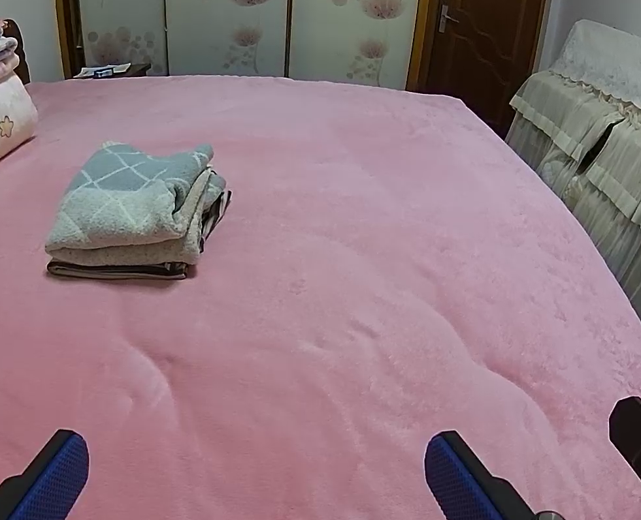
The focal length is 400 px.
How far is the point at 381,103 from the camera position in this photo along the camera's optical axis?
1360mm

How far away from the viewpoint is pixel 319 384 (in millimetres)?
385

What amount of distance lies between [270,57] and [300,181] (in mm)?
1661

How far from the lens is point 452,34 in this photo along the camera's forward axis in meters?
2.474

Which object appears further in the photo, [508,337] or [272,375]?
[508,337]

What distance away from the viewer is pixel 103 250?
1.471ft

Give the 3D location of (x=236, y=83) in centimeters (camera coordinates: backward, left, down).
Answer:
(-144.4, 29.8, -69.9)

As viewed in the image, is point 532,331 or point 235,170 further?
point 235,170

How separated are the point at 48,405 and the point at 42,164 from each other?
0.718 m

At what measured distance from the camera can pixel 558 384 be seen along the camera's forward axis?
1.463ft

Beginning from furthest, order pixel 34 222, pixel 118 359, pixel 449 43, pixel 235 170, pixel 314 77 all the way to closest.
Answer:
pixel 449 43 > pixel 314 77 > pixel 235 170 > pixel 34 222 > pixel 118 359

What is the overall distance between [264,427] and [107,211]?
312mm

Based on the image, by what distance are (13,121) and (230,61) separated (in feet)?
4.926

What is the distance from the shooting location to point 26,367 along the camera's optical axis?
35.7 cm

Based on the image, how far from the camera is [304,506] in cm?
28.2

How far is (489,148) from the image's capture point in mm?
1129

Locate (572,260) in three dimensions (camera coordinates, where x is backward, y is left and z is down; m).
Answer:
(-0.685, -0.501, -0.018)

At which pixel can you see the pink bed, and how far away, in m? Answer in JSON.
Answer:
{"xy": [320, 335], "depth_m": 0.440}
